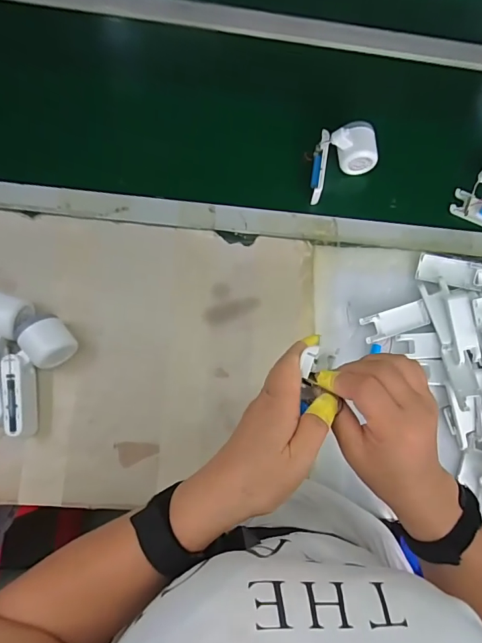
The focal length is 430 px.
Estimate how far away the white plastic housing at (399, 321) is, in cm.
65.0
